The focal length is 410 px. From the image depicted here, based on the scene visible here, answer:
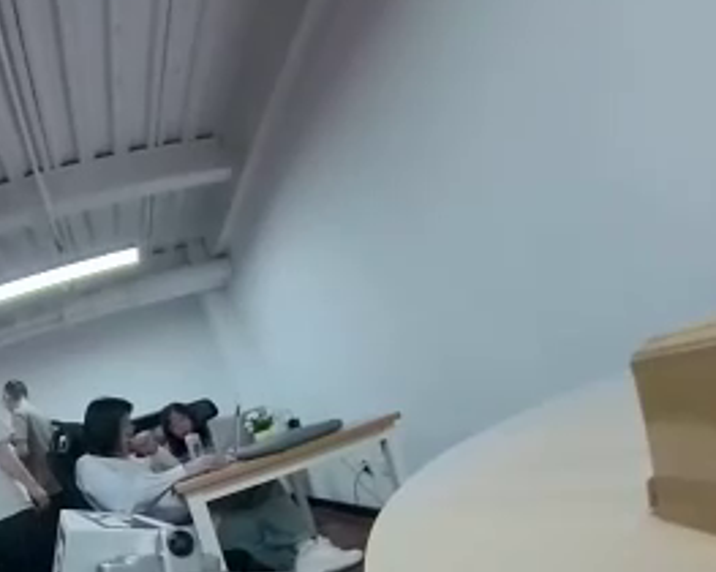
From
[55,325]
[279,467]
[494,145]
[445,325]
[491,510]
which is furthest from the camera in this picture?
[55,325]

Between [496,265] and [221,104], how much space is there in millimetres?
2214

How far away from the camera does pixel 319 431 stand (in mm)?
1362

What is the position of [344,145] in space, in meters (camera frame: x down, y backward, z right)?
(-0.719, -2.263, -0.047)

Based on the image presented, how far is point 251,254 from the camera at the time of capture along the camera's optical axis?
3.482 m

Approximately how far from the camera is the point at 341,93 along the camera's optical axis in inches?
85.66

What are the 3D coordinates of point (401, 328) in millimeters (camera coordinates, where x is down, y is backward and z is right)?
(208, -2205, 223)

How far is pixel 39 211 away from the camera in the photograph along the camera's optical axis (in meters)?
2.313

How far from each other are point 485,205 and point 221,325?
3.076 meters

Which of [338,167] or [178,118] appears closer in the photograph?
[338,167]

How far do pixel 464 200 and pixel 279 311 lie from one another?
189.9cm

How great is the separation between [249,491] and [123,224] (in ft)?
9.736

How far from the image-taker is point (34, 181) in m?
2.362

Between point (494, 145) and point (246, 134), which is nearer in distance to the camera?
point (494, 145)

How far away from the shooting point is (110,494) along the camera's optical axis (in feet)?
3.736

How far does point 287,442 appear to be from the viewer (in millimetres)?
1271

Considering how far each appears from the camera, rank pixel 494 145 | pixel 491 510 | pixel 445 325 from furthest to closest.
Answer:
1. pixel 445 325
2. pixel 494 145
3. pixel 491 510

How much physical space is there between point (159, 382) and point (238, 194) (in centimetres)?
201.5

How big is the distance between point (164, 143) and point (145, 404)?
2429 mm

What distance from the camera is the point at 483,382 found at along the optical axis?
72.22 inches

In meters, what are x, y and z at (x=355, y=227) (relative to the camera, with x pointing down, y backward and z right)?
(-0.309, -2.344, -0.011)

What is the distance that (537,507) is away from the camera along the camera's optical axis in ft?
0.898
